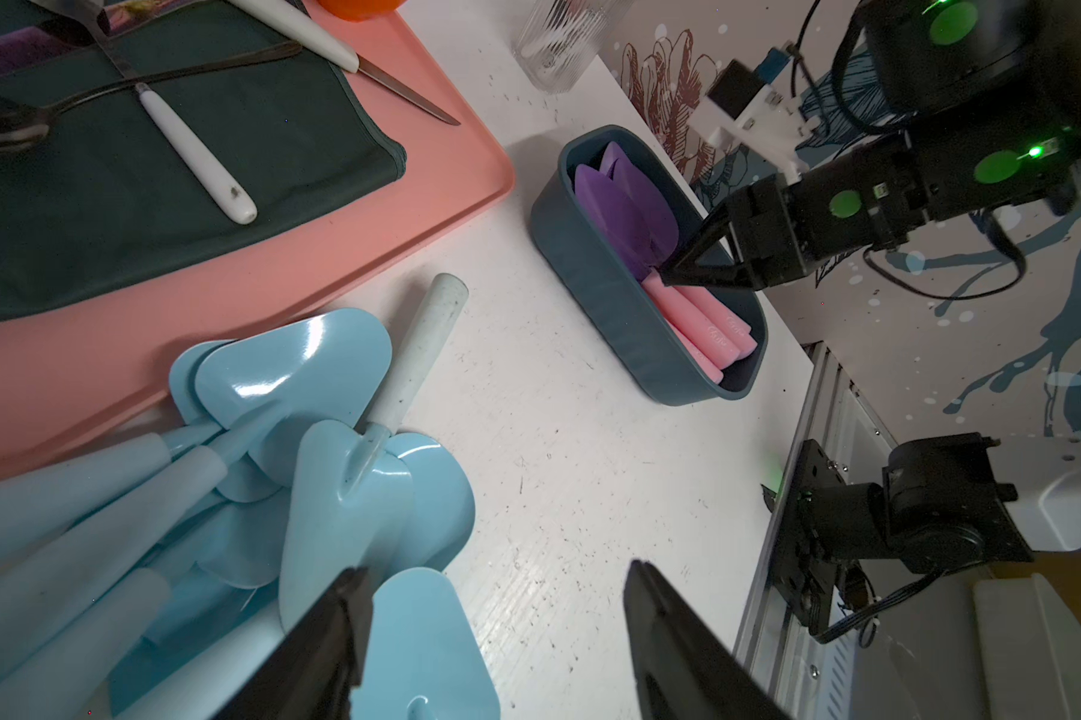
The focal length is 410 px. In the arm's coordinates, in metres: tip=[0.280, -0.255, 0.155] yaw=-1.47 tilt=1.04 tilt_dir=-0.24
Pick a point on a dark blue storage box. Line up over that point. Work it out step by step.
Dark blue storage box: pixel (603, 293)
Spot straight below the gripper: (360, 579)
Gap right in the image ≈ 0.156 m
Gap up in the image ≈ 0.195 m
Image right, in the arm's axes = (cos(yaw), sin(yaw)) = (cos(-1.47), sin(-1.47)) = (0.101, -0.995)
Image up, in the arm's axes = (-sin(yaw), cos(yaw)) = (0.995, 0.101)
Move = gap right × image right + gap up × image up = 0.156 × (0.101, -0.995) + 0.195 × (0.995, 0.101) = (0.210, -0.136) m
New position = tip + move = (0.280, -0.255) + (0.210, -0.136) = (0.490, -0.391) m
Distance to move = √(0.210² + (-0.136)²) = 0.250 m
Lined up before moving (within 0.02 m)? 0.250 ≥ 0.02, so no
